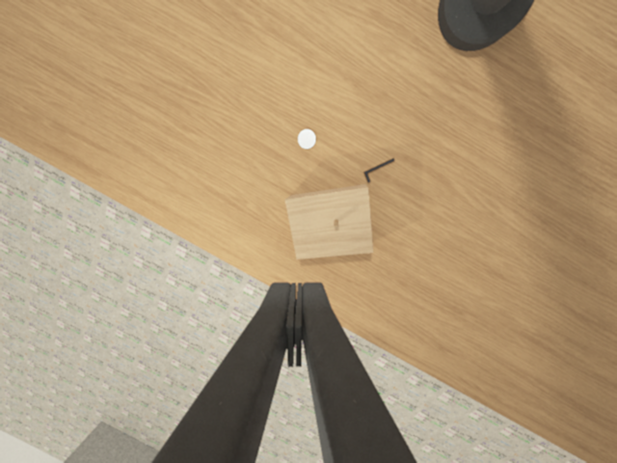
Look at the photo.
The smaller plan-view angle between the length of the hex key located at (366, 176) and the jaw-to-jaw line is 26 deg.
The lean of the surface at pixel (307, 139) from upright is 90 deg.
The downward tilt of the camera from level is 70 deg.
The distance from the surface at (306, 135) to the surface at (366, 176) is 0.106 meters.
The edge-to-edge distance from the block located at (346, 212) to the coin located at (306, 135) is 0.064 meters.
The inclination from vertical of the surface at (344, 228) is 90 deg.
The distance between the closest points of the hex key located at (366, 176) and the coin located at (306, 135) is 0.082 meters.
